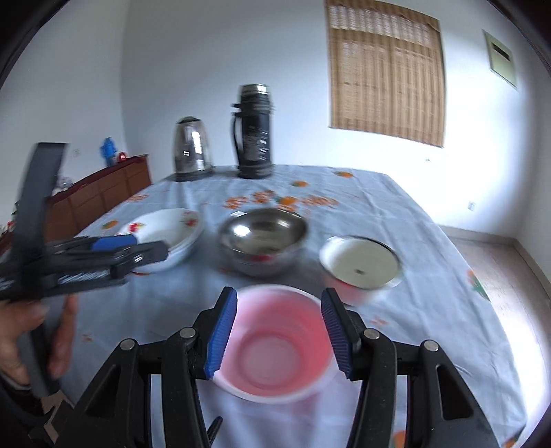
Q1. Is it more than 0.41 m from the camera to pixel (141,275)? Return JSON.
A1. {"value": false}

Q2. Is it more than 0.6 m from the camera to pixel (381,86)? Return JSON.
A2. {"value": true}

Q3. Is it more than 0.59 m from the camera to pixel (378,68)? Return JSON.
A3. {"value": true}

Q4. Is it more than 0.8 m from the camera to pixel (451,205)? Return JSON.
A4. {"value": true}

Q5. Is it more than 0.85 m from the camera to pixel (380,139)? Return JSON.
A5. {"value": true}

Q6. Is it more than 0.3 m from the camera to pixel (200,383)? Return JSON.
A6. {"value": false}

